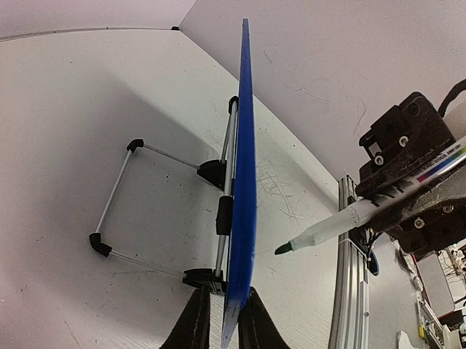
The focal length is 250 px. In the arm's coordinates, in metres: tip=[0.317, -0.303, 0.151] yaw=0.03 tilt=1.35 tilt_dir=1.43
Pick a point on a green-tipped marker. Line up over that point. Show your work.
Green-tipped marker: at (331, 227)
Where the gripper would land: (129, 332)
Offset right in the image ≈ 0.016 m
Offset up in the image ≈ 0.015 m
Image right, in the arm's axes = (cos(yaw), sin(yaw)) = (cos(0.03), sin(0.03)) = (1.000, 0.030)
Image up, in the arm's axes = (-sin(yaw), cos(yaw)) = (-0.030, 1.000)
Move = offset right × image right + offset up × image up = 0.016 × (1.000, 0.030) + 0.015 × (-0.030, 1.000) = (0.016, 0.015) m
New position = tip + move = (0.317, -0.303) + (0.016, 0.015) = (0.333, -0.288) m
Distance to move = √(0.016² + 0.015²) = 0.022 m
Lined up to begin with (within 0.02 m)? 0.022 ≥ 0.02, so no
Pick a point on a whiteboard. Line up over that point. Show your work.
Whiteboard: at (242, 167)
Where the gripper would land: (129, 332)
Offset right in the image ≈ -0.027 m (measured in the arm's xy plane; from this camera angle, the point appears right of the landing spot)
Offset up in the image ≈ 0.018 m
Image right, in the arm's axes = (cos(yaw), sin(yaw)) = (cos(0.03), sin(0.03)) = (1.000, 0.030)
Image up, in the arm's axes = (-sin(yaw), cos(yaw)) = (-0.030, 1.000)
Move = offset right × image right + offset up × image up = -0.027 × (1.000, 0.030) + 0.018 × (-0.030, 1.000) = (-0.028, 0.017) m
New position = tip + move = (0.317, -0.303) + (-0.028, 0.017) = (0.289, -0.286) m
Distance to move = √((-0.028)² + 0.017²) = 0.033 m
Lined up to begin with (within 0.02 m)? 0.033 ≥ 0.02, so no
